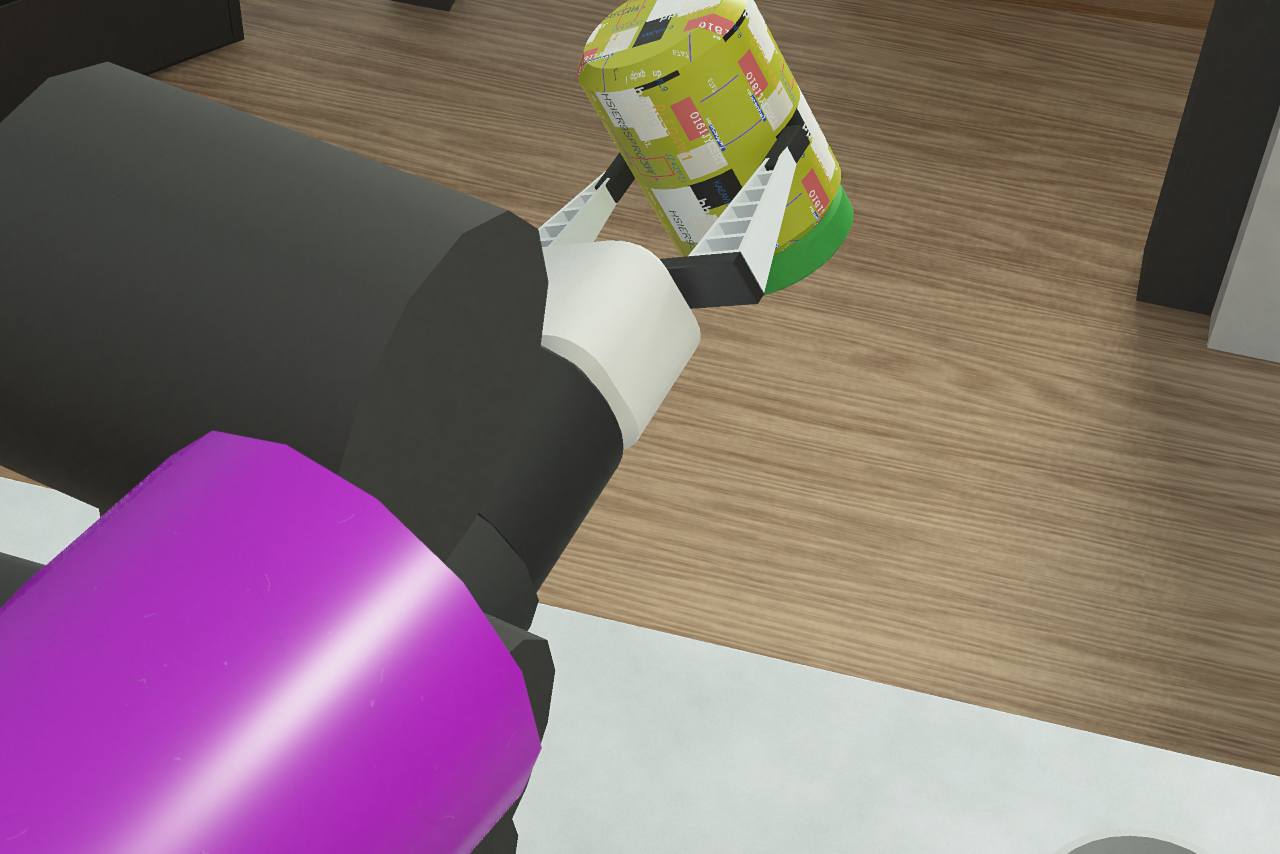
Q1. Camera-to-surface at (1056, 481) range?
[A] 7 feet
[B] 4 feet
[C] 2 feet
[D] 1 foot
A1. [A] 7 feet

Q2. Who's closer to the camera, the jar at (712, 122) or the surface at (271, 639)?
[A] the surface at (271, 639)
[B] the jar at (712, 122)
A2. [A] the surface at (271, 639)

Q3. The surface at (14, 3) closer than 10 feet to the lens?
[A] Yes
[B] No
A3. [A] Yes

